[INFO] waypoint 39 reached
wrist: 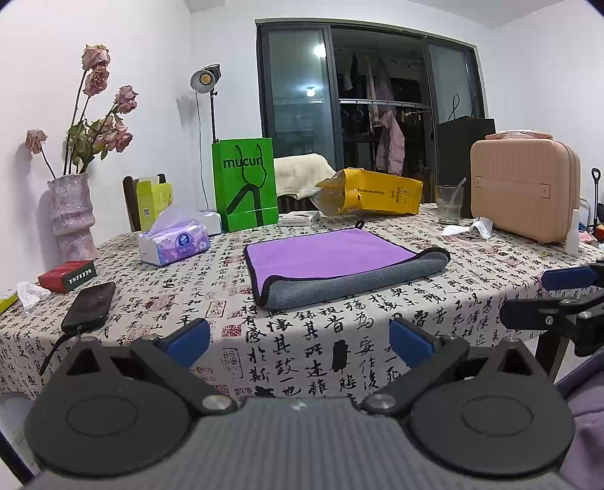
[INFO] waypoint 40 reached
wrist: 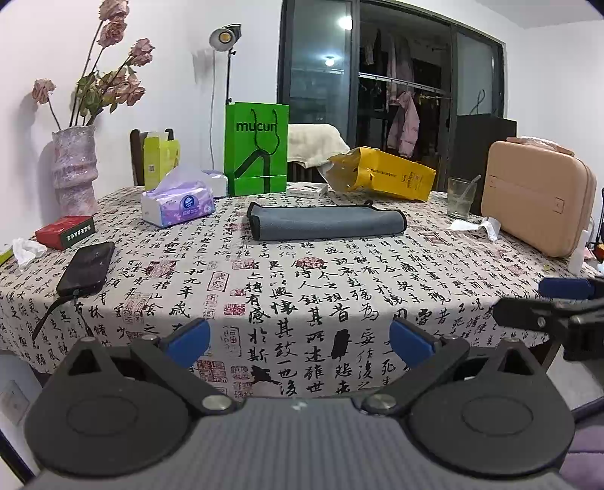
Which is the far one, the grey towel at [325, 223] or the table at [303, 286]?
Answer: the grey towel
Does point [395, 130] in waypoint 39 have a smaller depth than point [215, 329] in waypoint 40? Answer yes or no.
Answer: no
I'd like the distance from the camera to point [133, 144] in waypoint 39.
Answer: ~111.9 centimeters
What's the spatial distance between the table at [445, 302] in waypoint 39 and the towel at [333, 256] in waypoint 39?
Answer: ~24.2 centimeters
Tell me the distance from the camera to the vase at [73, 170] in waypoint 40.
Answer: ~51.2 centimeters
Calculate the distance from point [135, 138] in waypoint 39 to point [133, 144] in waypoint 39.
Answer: ~4.3 centimeters
